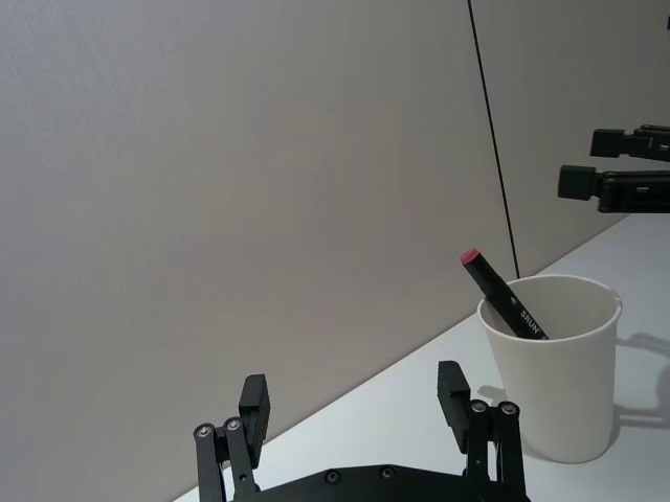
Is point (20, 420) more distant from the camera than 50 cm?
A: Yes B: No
B
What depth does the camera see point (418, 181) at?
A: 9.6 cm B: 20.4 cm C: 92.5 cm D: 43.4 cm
D
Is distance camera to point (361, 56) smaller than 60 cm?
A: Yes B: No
A
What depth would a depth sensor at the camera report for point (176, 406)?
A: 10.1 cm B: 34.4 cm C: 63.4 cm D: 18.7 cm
B
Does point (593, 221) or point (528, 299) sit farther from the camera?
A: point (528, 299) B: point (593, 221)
B
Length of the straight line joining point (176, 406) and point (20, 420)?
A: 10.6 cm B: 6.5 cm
A
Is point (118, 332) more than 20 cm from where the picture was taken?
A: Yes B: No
A
